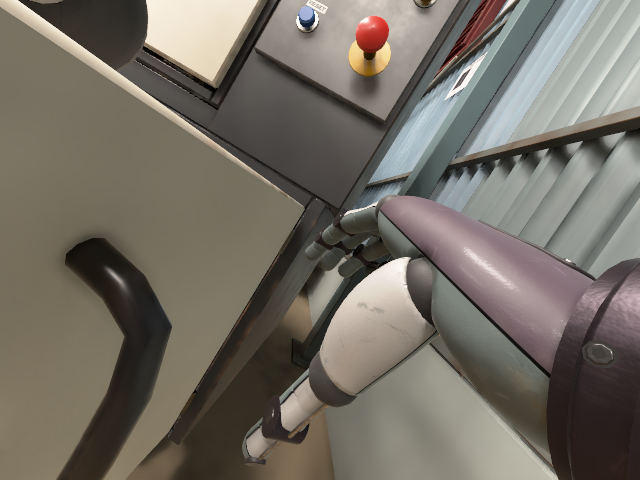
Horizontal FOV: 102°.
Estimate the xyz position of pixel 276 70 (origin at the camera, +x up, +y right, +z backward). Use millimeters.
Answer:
(260, -67, -395)

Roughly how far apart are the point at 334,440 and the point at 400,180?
1.289m

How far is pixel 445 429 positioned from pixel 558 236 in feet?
1.389

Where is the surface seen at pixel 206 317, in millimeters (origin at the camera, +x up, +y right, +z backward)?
(-75, -110, -248)

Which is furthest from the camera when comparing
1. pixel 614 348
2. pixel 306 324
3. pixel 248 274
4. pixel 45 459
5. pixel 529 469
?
pixel 306 324

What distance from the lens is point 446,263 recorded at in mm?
73

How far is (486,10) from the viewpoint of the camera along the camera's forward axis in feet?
5.346

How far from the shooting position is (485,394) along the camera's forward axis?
0.060 m

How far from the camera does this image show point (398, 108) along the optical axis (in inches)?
14.80

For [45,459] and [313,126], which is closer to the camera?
[45,459]

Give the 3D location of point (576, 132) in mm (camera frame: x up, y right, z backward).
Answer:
(233, 555, -557)

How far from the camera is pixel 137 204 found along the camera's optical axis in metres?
0.098

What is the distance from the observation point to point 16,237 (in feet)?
0.225

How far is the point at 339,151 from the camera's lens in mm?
386

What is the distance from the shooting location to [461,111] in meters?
0.987

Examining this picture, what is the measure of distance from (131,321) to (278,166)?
34.3 cm

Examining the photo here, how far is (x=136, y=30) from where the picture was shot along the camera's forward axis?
170 mm

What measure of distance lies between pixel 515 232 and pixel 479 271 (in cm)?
71.6

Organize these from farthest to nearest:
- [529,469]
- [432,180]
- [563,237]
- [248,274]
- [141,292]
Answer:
[432,180]
[563,237]
[529,469]
[248,274]
[141,292]

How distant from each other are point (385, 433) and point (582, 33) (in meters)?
1.303

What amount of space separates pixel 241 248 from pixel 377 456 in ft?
1.996

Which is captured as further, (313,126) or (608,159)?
(608,159)
